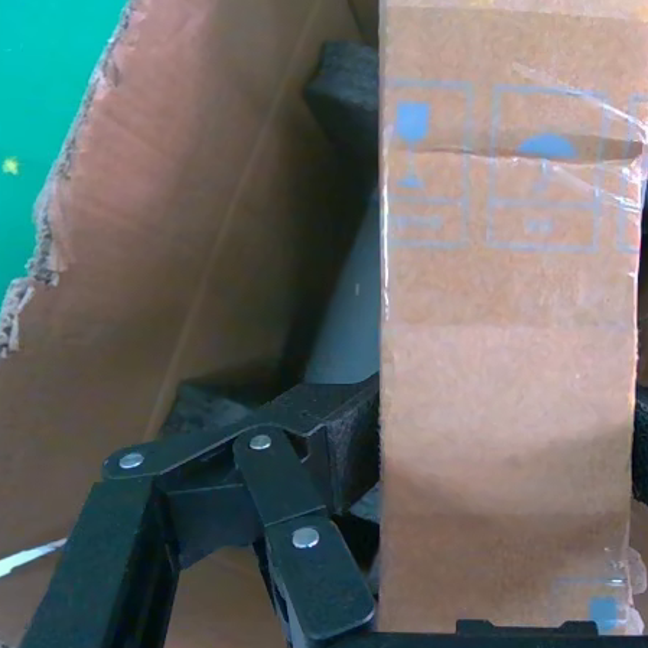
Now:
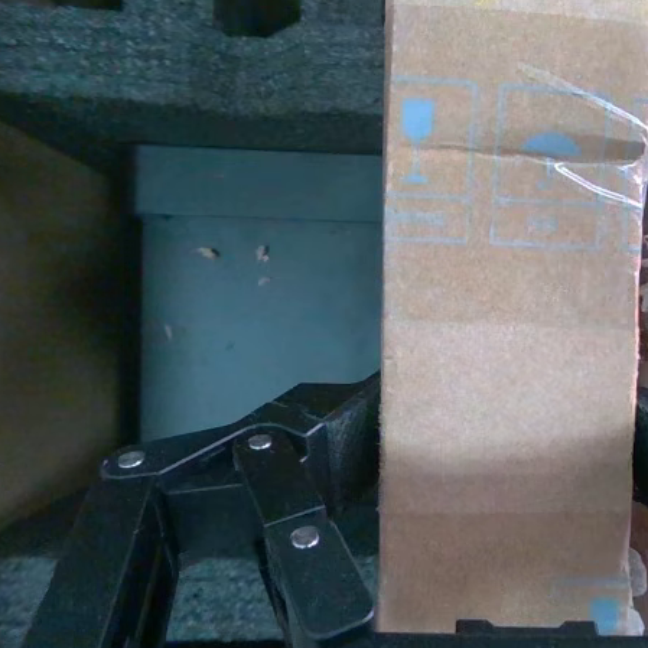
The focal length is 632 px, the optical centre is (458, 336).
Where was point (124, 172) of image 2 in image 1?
[377, 174]
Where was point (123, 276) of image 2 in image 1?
[343, 246]
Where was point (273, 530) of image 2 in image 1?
on the gripper
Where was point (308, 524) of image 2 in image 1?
on the gripper
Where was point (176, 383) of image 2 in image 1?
[354, 334]
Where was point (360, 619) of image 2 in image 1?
on the gripper
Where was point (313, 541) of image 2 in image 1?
on the gripper
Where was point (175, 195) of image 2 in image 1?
hidden
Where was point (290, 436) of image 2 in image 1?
on the gripper
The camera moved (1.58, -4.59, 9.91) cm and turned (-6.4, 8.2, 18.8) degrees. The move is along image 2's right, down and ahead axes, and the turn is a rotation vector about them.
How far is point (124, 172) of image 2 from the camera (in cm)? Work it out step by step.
In image 1: (377, 174)
Lens distortion: small
Without the rotation = (377, 174) rotated by (6.4, -8.2, -18.8) degrees = (216, 143)
Shift in x = 216 - 124 = 92 px
Pixels from centre = 216 - 458 = -242 px
Depth = (focal length * move right - pixels from centre * move ahead) / shift = (632 * 1.58 - (-242) * 9.91) / 92 = (998.56 - (-2398.22)) / 92 = 3396.78 / 92 = 36.9 cm
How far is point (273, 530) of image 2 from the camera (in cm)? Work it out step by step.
In image 1: it moves with the camera, so can't triangulate
Depth by eye ~ 8.8 cm
